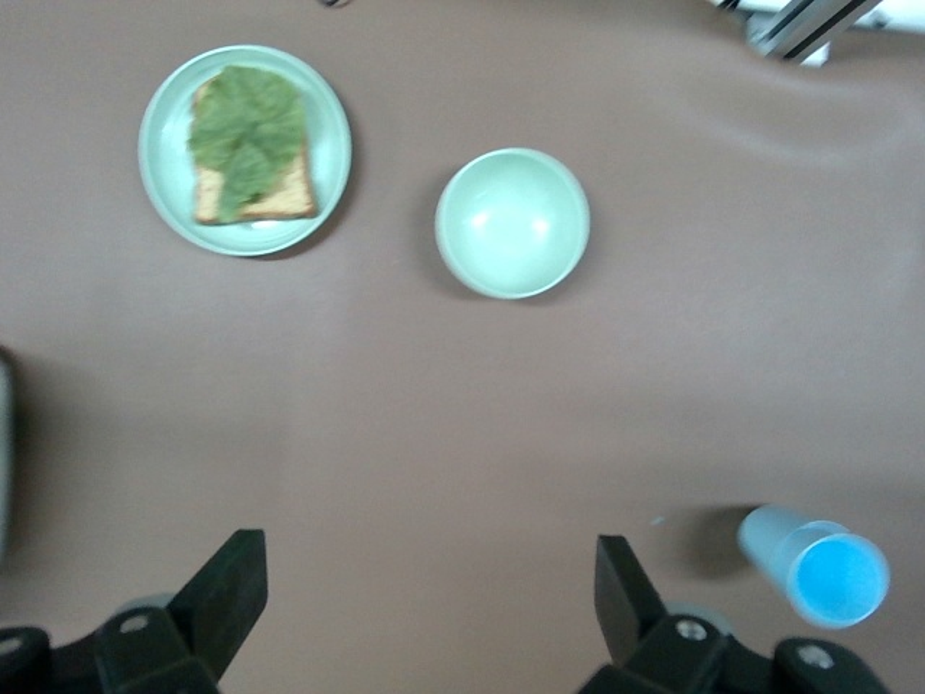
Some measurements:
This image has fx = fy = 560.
Grasp planning: width of the paler blue cup?
[1] 7.8 centimeters
[2] 16.8 centimeters

[1]

what is distance of the paler blue cup to the camera
[1] 225.6 centimeters
[2] 476.5 centimeters
[3] 50.6 centimeters
[4] 106.8 centimeters

[3]

